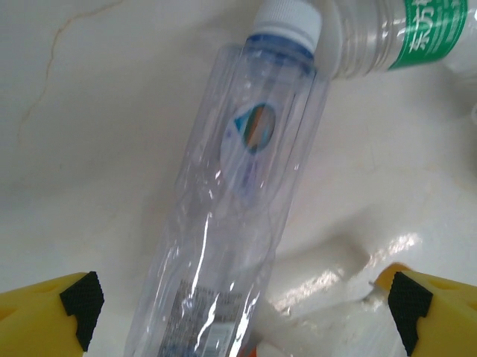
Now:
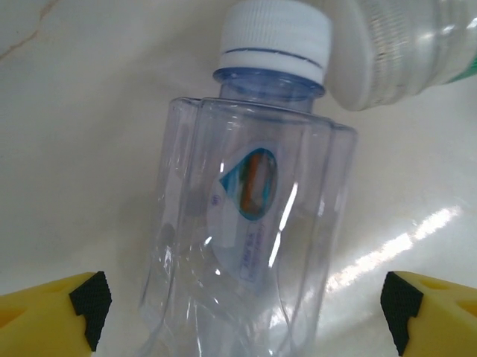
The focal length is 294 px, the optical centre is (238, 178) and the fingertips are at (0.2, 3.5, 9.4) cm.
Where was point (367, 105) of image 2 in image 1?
[338, 74]
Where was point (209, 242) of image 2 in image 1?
[221, 165]
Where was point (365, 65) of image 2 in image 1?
[338, 44]
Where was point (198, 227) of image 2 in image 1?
[214, 152]
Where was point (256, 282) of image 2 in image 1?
[250, 198]
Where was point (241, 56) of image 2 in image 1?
[267, 28]
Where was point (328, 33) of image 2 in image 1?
[319, 23]
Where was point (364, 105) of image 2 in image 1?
[336, 72]
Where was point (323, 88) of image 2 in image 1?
[313, 58]
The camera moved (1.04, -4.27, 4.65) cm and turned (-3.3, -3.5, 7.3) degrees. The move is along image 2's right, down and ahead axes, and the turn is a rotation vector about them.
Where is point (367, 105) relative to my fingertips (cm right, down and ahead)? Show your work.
Match in image 1: (338, 74)
Lens distortion: small
Corrected for the turn = (338, 74) rotated by (3.3, 3.5, -7.3) degrees = (345, 38)
Shift in y = 38 - 105 = -67 px
Pixels from centre = 38 - 178 = -140 px
Depth = (focal length · move down - pixels from centre · move ahead) / shift = (294 · (-4.27) - (-140) · 4.65) / (-67) = (-1255.38 - (-651)) / (-67) = -604.38 / (-67) = 9.0 cm
Right of the camera = (x - centre x) · depth / focal length = (367 - 238) · 9.0 / 294 = 3.9 cm
Down from the camera = (y - centre y) · depth / focal length = (105 - 178) · 9.0 / 294 = -2.2 cm
Offset = (right, down, depth) - fingertips = (3.9, -2.2, 9.0) - (0.2, 3.5, 9.4) = (3.7, -5.7, -0.4) cm
Between the fingers? no
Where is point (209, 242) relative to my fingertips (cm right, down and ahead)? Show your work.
Match in image 1: (221, 165)
Lens distortion: small
Corrected for the turn = (221, 165) rotated by (3.3, 3.5, -7.3) degrees = (236, 149)
Shift in y = 149 - 242 = -93 px
Pixels from centre = 149 - 178 = -29 px
Depth = (focal length · move down - pixels from centre · move ahead) / shift = (294 · (-4.27) - (-29) · 4.65) / (-93) = (-1255.38 - (-134.85)) / (-93) = -1120.53 / (-93) = 12.0 cm
Right of the camera = (x - centre x) · depth / focal length = (209 - 238) · 12.0 / 294 = -1.2 cm
Down from the camera = (y - centre y) · depth / focal length = (242 - 178) · 12.0 / 294 = 2.6 cm
Offset = (right, down, depth) - fingertips = (-1.2, 2.6, 12.0) - (0.2, 3.5, 9.4) = (-1.4, -0.9, 2.6) cm
Between the fingers? no
